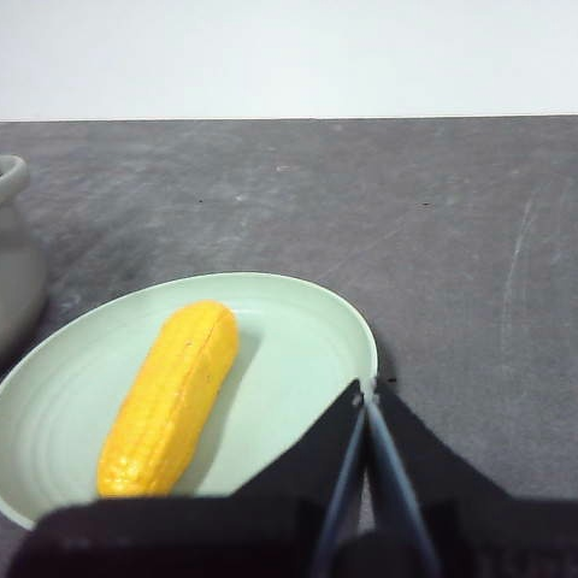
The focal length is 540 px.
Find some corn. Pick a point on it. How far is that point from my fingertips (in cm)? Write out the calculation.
Where the fingertips would meet: pixel (366, 392), depth ≈ 13.4 cm
Corn: pixel (153, 438), depth ≈ 23.9 cm
Forward = object depth − fingertip depth = 23.9 − 13.4 = 10.5 cm
Right of the fingertips ≈ -9.4 cm
Down from the fingertips ≈ 4.1 cm
Straight-line distance = √(forward² + right² + down²) = √(10.5² + (-9.4)² + 4.1²) = 14.7 cm
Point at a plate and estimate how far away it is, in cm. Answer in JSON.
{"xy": [307, 343], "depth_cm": 33.7}
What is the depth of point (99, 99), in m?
0.828
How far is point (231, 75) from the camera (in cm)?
77.9
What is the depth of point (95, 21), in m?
0.768
